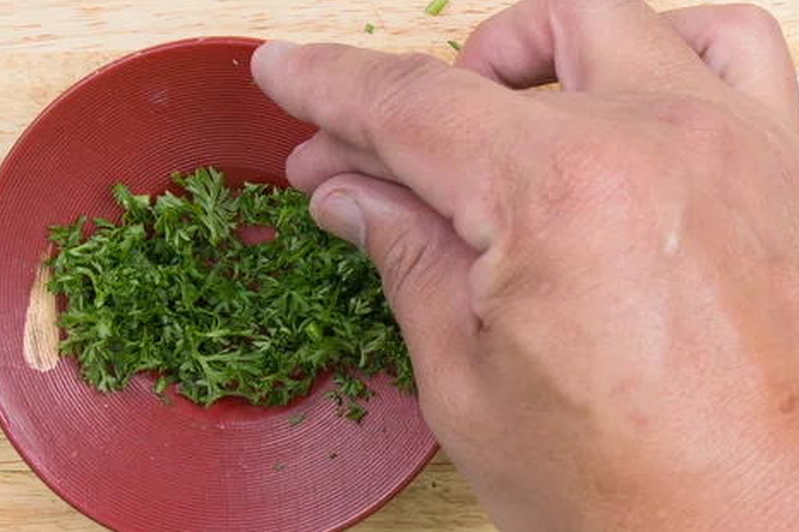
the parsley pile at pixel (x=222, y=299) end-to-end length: 99 millimeters
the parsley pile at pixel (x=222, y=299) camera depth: 426 millimeters
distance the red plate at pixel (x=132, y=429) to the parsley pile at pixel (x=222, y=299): 45 millimeters
